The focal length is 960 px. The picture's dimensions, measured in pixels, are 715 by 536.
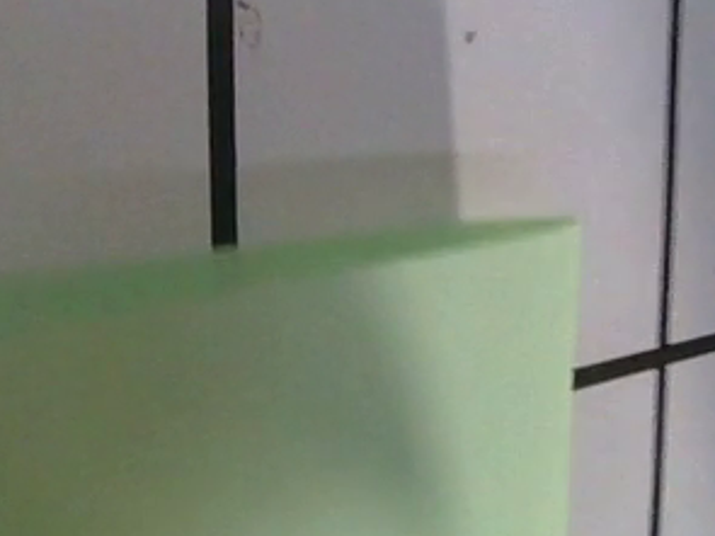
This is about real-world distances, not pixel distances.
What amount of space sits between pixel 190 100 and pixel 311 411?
4.0 centimetres

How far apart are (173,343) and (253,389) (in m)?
0.01

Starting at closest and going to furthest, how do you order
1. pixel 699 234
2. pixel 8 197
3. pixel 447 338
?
1. pixel 8 197
2. pixel 447 338
3. pixel 699 234

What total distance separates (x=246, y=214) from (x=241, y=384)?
0.078 feet

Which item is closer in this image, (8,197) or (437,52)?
(8,197)

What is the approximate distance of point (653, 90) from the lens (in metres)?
0.18

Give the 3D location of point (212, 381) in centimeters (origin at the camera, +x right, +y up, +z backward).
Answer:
(-1.6, -1.2, -10.5)

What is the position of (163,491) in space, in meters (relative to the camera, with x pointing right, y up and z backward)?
(-0.021, -0.024, -0.102)

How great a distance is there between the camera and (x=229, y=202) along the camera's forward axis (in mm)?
118

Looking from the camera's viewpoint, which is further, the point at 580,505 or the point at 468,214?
the point at 580,505

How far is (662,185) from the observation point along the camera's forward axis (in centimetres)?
18.1

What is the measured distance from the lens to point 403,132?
0.448ft

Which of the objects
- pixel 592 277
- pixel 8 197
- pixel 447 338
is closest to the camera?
pixel 8 197

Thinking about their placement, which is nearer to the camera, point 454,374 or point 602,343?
point 454,374

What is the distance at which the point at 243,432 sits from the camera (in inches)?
4.26

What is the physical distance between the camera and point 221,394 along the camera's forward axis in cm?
10.6

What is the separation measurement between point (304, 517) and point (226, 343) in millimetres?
26

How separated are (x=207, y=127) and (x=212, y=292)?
0.02 meters

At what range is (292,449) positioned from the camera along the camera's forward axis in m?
0.11

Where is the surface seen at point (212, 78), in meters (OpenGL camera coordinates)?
(-0.018, 0.023, -0.115)

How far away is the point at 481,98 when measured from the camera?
14.6 cm

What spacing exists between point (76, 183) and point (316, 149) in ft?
0.11

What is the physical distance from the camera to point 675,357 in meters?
0.19
